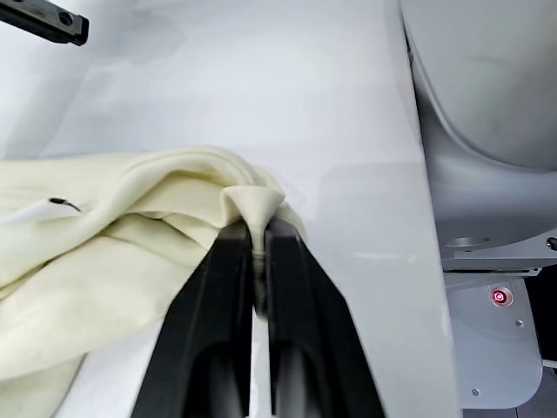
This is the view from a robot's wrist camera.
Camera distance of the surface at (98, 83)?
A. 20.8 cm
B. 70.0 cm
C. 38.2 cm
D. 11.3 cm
A
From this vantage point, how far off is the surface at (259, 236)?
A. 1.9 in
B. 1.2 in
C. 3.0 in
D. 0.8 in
C
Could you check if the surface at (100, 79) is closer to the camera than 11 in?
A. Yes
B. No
A
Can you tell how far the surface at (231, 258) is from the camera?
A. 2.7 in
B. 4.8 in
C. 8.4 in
A
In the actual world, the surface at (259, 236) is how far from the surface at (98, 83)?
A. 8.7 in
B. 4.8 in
A
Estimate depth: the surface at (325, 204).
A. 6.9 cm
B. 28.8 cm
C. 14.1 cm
C
